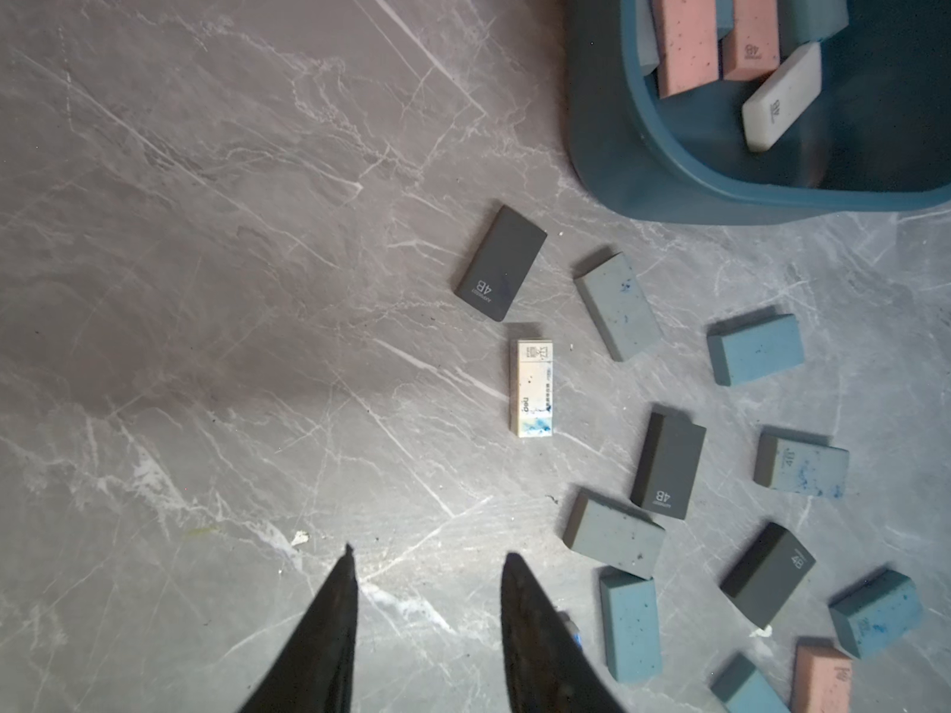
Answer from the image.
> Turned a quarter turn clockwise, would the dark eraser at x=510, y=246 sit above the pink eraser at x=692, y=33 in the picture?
Yes.
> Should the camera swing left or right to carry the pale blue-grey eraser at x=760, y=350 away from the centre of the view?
Left.
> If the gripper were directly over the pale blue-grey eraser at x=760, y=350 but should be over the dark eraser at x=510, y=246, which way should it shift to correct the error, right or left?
Left.
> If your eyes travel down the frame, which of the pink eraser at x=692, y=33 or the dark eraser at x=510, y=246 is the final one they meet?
The dark eraser.
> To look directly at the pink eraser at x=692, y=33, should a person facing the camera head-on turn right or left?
Left.
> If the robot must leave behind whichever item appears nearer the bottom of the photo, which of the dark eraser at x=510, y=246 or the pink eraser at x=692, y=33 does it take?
The pink eraser.
